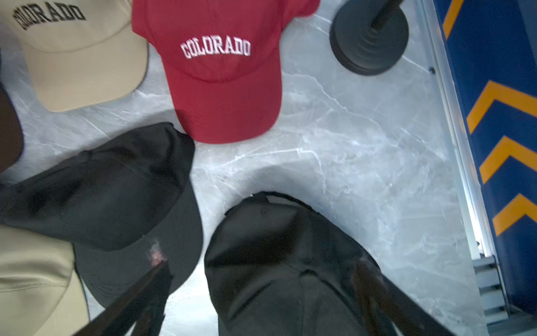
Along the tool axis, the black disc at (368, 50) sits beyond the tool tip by 25 cm.
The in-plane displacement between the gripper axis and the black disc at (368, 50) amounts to 15 cm right and 10 cm up.
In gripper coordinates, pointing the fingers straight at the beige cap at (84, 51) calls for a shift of 26 cm left and 10 cm up.
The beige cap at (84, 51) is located 37 cm from the end effector's fingertips.
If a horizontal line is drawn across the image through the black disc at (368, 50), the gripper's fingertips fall below it.
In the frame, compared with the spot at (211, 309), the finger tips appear higher.
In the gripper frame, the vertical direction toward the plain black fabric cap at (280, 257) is down.
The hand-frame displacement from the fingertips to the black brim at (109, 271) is 21 cm left, 15 cm down and 10 cm forward.
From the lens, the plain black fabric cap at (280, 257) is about 17 cm away.
